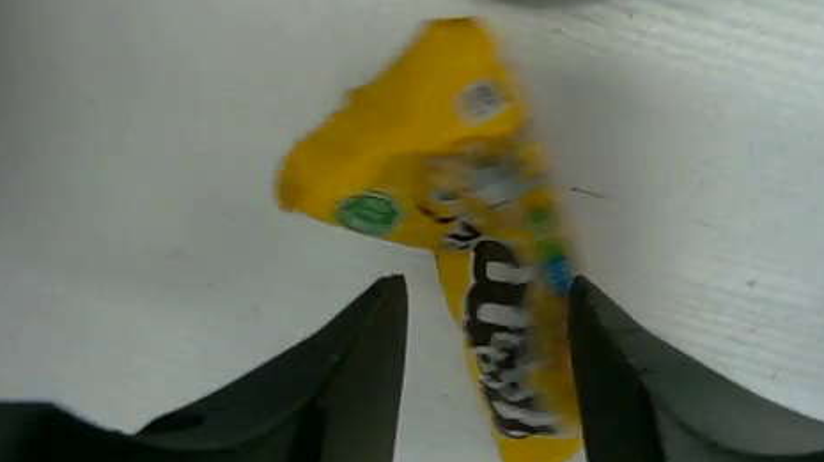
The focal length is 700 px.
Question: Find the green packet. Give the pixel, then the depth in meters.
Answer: There isn't a green packet in this view.

Question: Please tell me the depth of the blurred yellow packet seen at [443, 176] as seen from the camera. A rough figure will do. Use a full sentence.
Answer: Along the camera's viewing axis, the blurred yellow packet seen at [443, 176] is 0.14 meters out.

